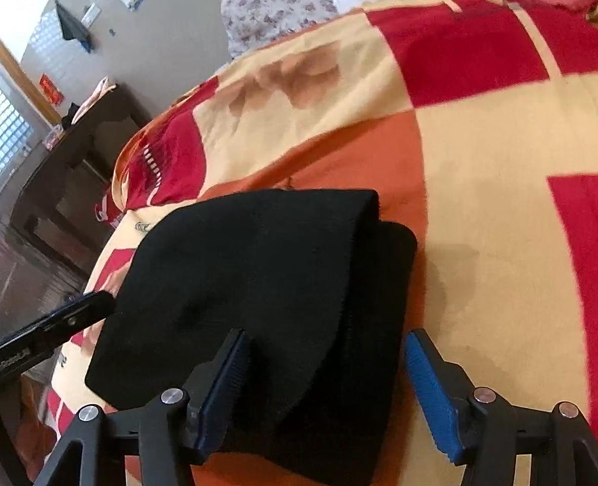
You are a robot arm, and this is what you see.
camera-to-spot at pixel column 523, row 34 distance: 15.7 centimetres
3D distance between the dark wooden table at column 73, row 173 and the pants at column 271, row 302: 254.2 centimetres
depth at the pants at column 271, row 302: 12.8 centimetres
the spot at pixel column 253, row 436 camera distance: 9.9 centimetres
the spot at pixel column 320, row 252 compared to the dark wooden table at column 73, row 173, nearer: the spot at pixel column 320, row 252
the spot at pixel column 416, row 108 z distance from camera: 22.7 centimetres
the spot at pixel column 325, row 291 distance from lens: 11.7 centimetres
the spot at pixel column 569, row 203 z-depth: 12.1 centimetres
